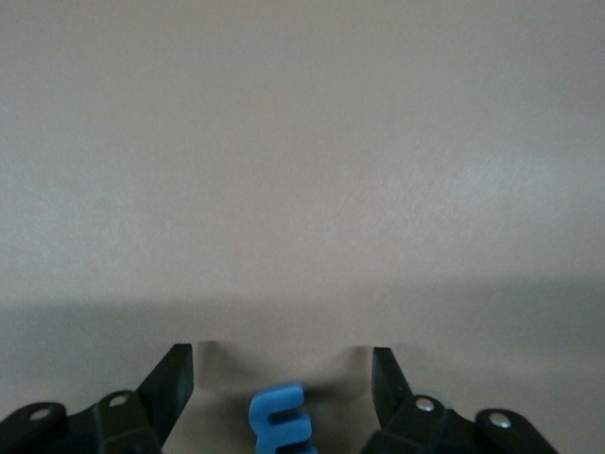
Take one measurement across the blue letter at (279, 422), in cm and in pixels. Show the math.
Real size ≈ 2.3 cm
Edges: (252, 429), (309, 416)
Apparent size = sqrt((309 - 252)^2 + (429 - 416)^2) = 58 px
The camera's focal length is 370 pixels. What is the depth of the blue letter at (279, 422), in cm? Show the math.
Depth = focal length * real size / apparent size = 370 * 2.3 / 58 = 14.7 cm
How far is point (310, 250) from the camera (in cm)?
15.9
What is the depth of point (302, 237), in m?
0.159
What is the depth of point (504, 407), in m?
0.153
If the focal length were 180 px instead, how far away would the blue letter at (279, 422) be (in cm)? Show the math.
Depth = focal length * real size / apparent size = 180 * 2.3 / 58 = 7.1 cm
